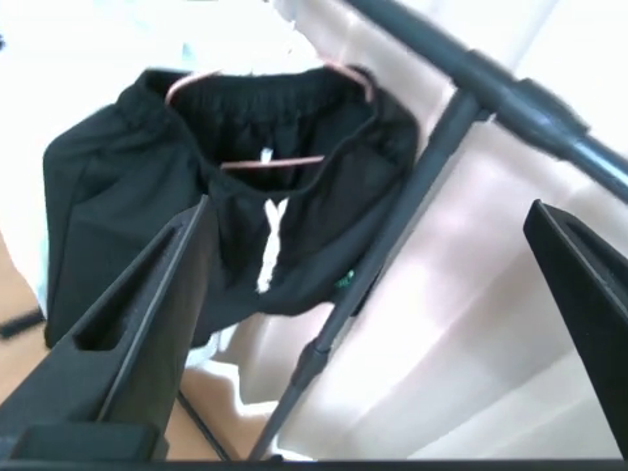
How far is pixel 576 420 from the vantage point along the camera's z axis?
0.562 meters

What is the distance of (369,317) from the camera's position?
0.792 meters

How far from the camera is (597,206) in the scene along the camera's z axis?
42.6 centimetres

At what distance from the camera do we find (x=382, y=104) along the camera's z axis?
1.750 ft

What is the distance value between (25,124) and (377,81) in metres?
0.465

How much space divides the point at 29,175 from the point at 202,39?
0.314 metres

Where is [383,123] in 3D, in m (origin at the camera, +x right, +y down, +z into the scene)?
(0.091, -0.143, 0.536)

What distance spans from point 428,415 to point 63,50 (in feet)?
2.712

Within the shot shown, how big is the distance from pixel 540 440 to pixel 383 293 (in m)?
0.330

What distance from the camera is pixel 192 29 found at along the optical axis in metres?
0.553

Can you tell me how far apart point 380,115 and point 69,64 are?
0.396m

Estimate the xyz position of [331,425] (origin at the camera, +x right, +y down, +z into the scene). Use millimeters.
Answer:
(49, 501, 1097)

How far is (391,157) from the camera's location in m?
0.537

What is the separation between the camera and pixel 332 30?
1.857ft

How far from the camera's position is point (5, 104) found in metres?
0.543

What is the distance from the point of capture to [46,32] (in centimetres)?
50.7

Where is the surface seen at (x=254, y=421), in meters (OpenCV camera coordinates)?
(-0.171, 0.547, 1.236)

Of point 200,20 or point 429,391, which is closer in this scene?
point 200,20

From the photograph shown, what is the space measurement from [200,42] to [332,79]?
181mm
